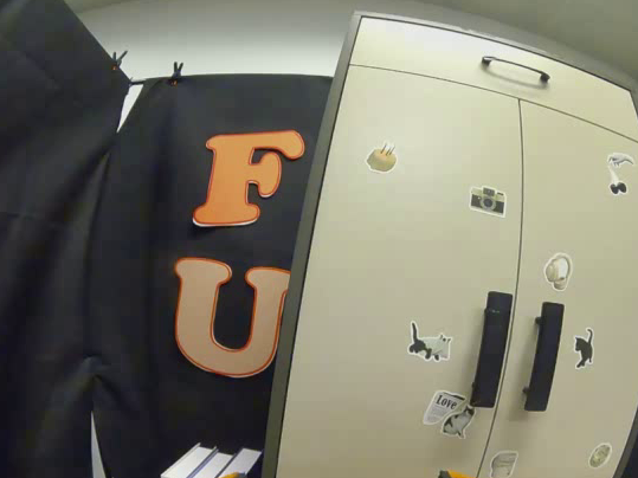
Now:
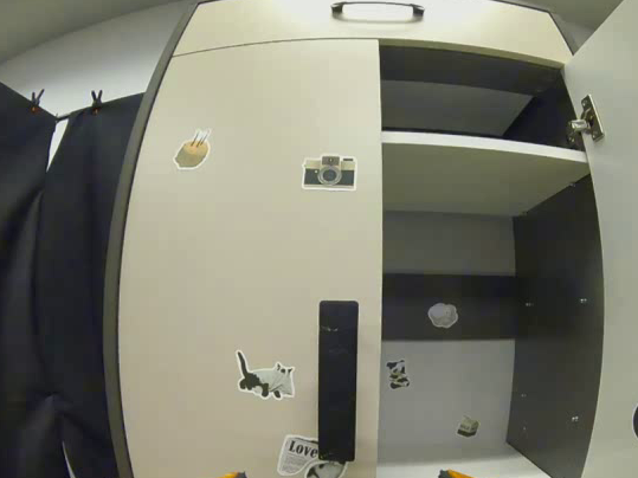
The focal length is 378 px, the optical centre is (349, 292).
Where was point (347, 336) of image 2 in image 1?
[504, 318]
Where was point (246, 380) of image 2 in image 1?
[415, 345]
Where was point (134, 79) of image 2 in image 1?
[210, 59]
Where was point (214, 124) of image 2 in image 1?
[399, 139]
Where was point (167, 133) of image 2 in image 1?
[357, 136]
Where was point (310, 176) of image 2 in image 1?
[475, 201]
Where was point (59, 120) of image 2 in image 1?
[134, 84]
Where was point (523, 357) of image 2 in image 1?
hidden
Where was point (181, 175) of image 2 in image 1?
[372, 177]
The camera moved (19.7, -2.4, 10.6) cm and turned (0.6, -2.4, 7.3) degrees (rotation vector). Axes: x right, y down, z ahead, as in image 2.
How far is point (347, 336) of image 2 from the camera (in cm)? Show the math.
Same point in image 1: (504, 318)
Lens distortion: too large to triangulate
Depth by eye ≈ 29.8 cm
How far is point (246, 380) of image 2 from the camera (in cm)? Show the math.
Same point in image 1: (415, 345)
Lens distortion: too large to triangulate
Depth by eye ≈ 32.8 cm
